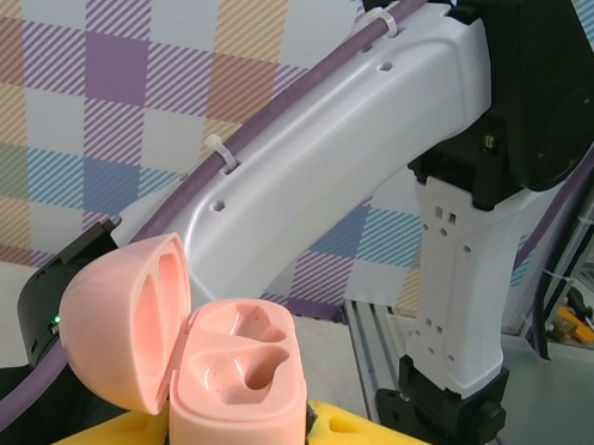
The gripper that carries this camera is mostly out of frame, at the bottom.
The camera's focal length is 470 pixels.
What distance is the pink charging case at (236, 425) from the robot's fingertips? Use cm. About 3.5 centimetres straight-line.
